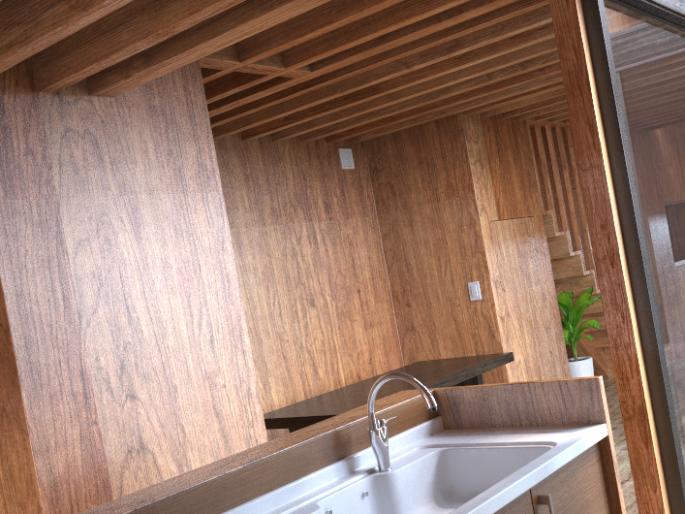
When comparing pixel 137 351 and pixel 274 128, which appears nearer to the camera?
pixel 137 351

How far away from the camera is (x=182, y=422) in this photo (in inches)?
118

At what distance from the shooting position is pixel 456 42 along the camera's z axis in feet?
13.3

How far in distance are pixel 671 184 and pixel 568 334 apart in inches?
129

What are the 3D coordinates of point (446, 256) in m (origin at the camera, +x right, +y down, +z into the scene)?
(0.72, 0.00, 6.00)

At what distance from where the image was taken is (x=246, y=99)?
13.9ft

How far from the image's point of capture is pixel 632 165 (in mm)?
3422

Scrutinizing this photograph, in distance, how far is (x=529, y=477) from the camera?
203cm

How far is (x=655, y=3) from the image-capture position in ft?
12.3

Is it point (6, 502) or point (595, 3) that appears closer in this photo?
point (6, 502)

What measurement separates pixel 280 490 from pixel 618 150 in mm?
1843

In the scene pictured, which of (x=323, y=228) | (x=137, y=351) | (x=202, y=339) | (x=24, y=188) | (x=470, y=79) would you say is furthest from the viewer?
(x=323, y=228)

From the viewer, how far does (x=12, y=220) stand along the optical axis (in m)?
2.63

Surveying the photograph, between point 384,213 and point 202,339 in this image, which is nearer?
point 202,339

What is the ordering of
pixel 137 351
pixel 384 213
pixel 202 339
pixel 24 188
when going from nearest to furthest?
pixel 24 188, pixel 137 351, pixel 202 339, pixel 384 213

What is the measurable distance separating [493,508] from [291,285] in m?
3.67

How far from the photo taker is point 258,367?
5.12 metres

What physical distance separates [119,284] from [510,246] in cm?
374

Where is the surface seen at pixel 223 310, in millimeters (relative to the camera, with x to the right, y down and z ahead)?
(-452, 204, 3249)

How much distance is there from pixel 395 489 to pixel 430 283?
3809mm

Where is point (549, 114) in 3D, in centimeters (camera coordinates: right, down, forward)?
(160, -109, 667)

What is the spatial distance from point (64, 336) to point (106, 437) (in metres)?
0.36

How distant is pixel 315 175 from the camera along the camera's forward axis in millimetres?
5834
